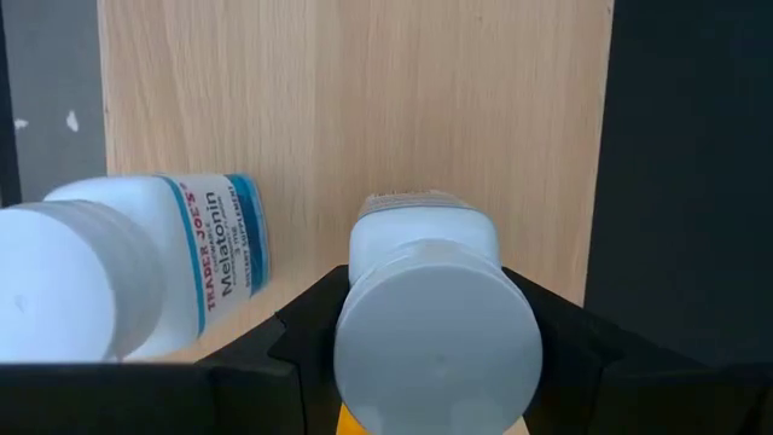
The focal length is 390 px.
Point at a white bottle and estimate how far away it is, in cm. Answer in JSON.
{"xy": [439, 349], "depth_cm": 6.8}
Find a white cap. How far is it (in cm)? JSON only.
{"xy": [79, 291], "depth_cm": 7.5}
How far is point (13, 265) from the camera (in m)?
0.07
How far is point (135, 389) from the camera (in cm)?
3.6
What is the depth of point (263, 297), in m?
0.15
